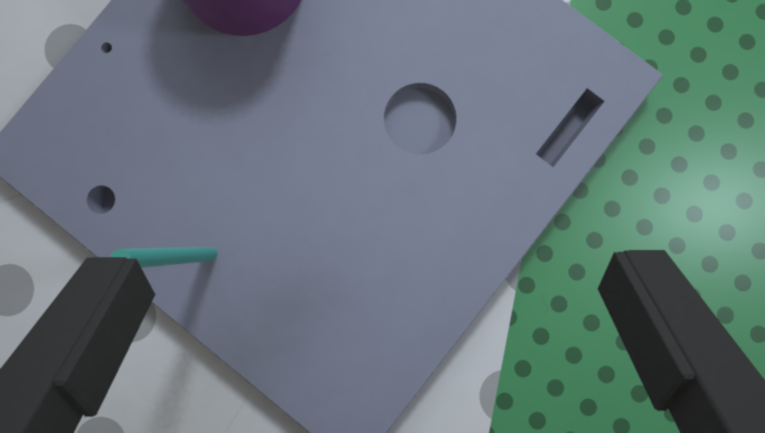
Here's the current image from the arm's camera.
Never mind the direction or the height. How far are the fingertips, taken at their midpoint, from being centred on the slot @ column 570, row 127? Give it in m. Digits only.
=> 0.08
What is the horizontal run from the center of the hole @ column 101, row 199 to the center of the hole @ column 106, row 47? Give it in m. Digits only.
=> 0.06
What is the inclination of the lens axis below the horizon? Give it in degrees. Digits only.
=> 87
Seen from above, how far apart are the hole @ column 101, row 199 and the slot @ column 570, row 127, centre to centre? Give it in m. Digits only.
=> 0.17
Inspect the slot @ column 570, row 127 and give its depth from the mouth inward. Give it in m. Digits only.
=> 0.01
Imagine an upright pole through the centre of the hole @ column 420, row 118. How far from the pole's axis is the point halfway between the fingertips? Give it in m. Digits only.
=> 0.05
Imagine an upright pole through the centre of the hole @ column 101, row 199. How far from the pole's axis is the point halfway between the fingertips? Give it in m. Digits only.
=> 0.10
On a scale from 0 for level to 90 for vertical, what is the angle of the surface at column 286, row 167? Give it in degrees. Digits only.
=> 0
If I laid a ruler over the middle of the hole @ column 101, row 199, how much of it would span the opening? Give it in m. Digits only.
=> 0.01
